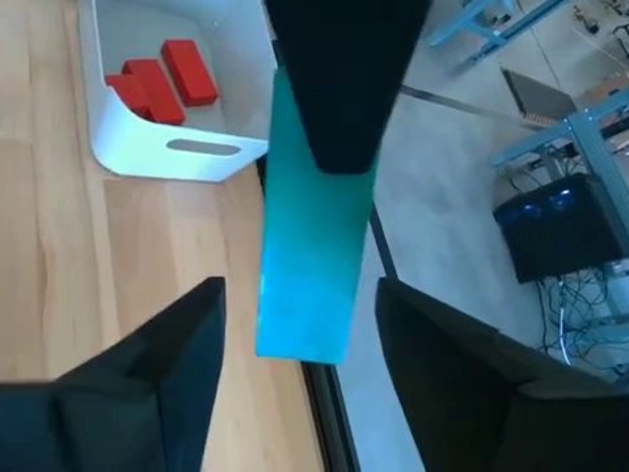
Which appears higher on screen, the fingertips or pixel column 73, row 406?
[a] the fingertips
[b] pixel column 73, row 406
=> [a]
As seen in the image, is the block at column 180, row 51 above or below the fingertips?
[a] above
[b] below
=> [a]
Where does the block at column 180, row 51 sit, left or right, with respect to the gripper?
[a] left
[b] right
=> [a]
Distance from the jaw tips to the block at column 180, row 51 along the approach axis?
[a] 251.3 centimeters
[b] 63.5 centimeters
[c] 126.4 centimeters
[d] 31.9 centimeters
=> [d]
